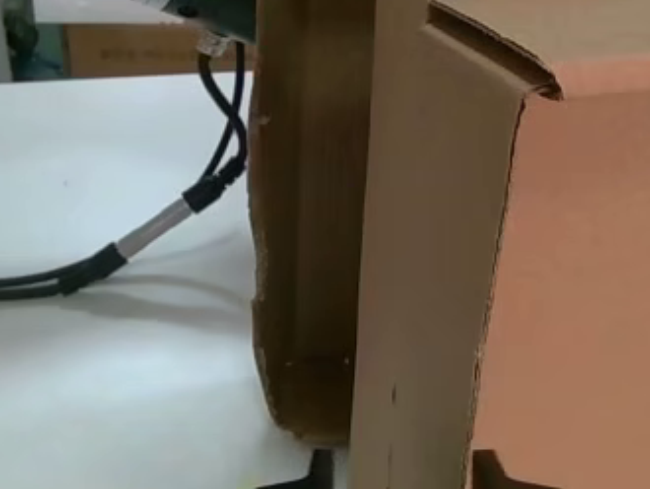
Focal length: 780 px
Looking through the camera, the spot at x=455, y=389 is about 17 cm away.
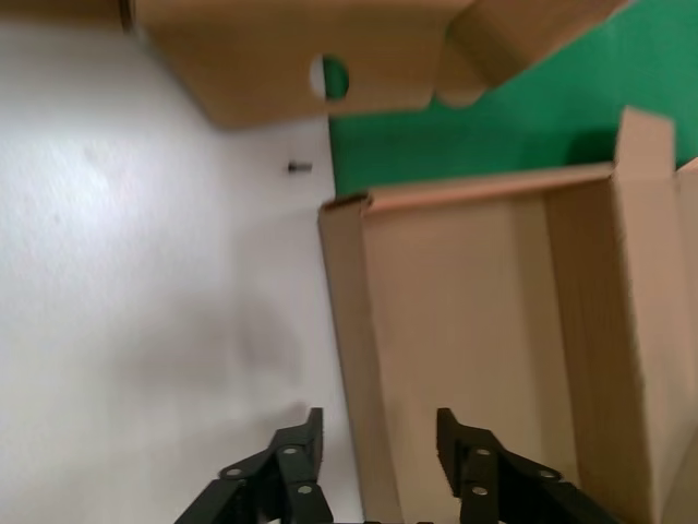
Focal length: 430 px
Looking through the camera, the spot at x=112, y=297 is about 19 cm away.
